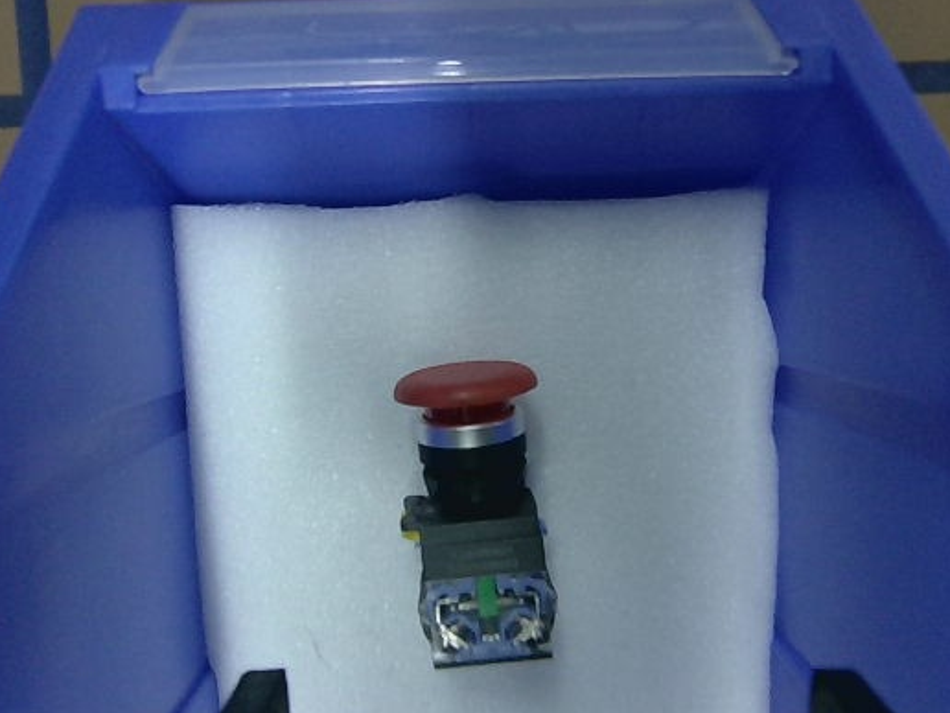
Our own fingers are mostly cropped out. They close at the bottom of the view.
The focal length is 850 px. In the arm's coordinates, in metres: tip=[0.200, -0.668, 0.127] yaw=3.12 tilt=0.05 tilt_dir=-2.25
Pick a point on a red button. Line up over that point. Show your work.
Red button: at (472, 507)
Where the gripper would land: (530, 575)
Offset right in the picture: about -0.015 m
Offset up in the picture: about 0.019 m
Picture right, in the arm's axes = (cos(yaw), sin(yaw)) = (cos(3.12), sin(3.12)) = (-1.000, 0.022)
Picture up, in the arm's axes = (-sin(yaw), cos(yaw)) = (-0.022, -1.000)
Move = offset right * picture right + offset up * picture up = -0.015 * (-1.000, 0.022) + 0.019 * (-0.022, -1.000) = (0.015, -0.019) m
Goal = tip + move = (0.200, -0.668) + (0.015, -0.019) = (0.215, -0.687) m
Distance to move = sqrt(0.015^2 + (-0.019)^2) = 0.024 m
Lined up to begin with (within 0.02 m)? 0.024 >= 0.02, so no
